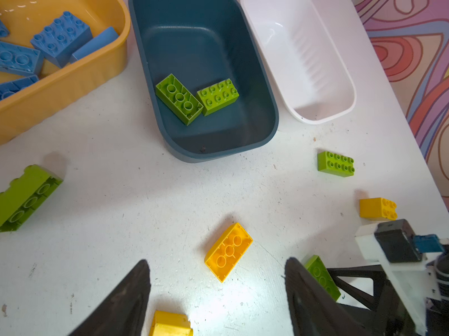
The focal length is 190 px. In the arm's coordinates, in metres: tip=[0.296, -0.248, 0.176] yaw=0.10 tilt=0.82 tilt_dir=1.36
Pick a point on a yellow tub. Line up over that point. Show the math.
Yellow tub: at (60, 87)
Where the gripper would land: (172, 245)
Gap right in the picture ≈ -0.135 m
Gap up in the picture ≈ 0.155 m
Picture right, in the arm's axes = (cos(yaw), sin(yaw)) = (cos(0.10), sin(0.10)) = (0.995, 0.100)
Picture up, in the arm's axes = (-sin(yaw), cos(yaw)) = (-0.100, 0.995)
Move = gap right * picture right + gap up * picture up = -0.135 * (0.995, 0.100) + 0.155 * (-0.100, 0.995) = (-0.150, 0.141) m
New position = tip + move = (0.296, -0.248) + (-0.150, 0.141) = (0.146, -0.107) m
Length of the move = sqrt((-0.150)^2 + 0.141^2) = 0.206 m
Already lined up (within 0.02 m)? 0.206 >= 0.02, so no
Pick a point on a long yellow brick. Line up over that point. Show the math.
Long yellow brick: at (228, 251)
Where the gripper would land: (172, 245)
Gap right in the picture ≈ 0.069 m
Gap up in the picture ≈ -0.007 m
Picture right, in the arm's axes = (cos(yaw), sin(yaw)) = (cos(0.10), sin(0.10)) = (0.995, 0.100)
Picture up, in the arm's axes = (-sin(yaw), cos(yaw)) = (-0.100, 0.995)
Move = gap right * picture right + gap up * picture up = 0.069 * (0.995, 0.100) + (-0.007) * (-0.100, 0.995) = (0.069, 0.000) m
New position = tip + move = (0.296, -0.248) + (0.069, 0.000) = (0.365, -0.248) m
Length of the move = sqrt(0.069^2 + 0.000^2) = 0.069 m
Already lined up (within 0.02 m)? 0.069 >= 0.02, so no
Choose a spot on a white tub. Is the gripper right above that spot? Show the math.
White tub: at (308, 58)
Where the gripper would land: (172, 245)
Gap right in the picture ≈ 0.243 m
Gap up in the picture ≈ 0.326 m
Picture right, in the arm's axes = (cos(yaw), sin(yaw)) = (cos(0.10), sin(0.10)) = (0.995, 0.100)
Picture up, in the arm's axes = (-sin(yaw), cos(yaw)) = (-0.100, 0.995)
Move = gap right * picture right + gap up * picture up = 0.243 * (0.995, 0.100) + 0.326 * (-0.100, 0.995) = (0.209, 0.349) m
New position = tip + move = (0.296, -0.248) + (0.209, 0.349) = (0.505, 0.101) m
Length of the move = sqrt(0.209^2 + 0.349^2) = 0.407 m
Lined up (within 0.02 m)? 0.407 >= 0.02, so no
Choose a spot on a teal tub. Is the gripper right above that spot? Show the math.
Teal tub: at (201, 43)
Where the gripper would land: (172, 245)
Gap right in the picture ≈ 0.027 m
Gap up in the picture ≈ 0.306 m
Picture right, in the arm's axes = (cos(yaw), sin(yaw)) = (cos(0.10), sin(0.10)) = (0.995, 0.100)
Picture up, in the arm's axes = (-sin(yaw), cos(yaw)) = (-0.100, 0.995)
Move = gap right * picture right + gap up * picture up = 0.027 * (0.995, 0.100) + 0.306 * (-0.100, 0.995) = (-0.004, 0.307) m
New position = tip + move = (0.296, -0.248) + (-0.004, 0.307) = (0.292, 0.059) m
Length of the move = sqrt((-0.004)^2 + 0.307^2) = 0.307 m
Lined up (within 0.02 m)? 0.307 >= 0.02, so no
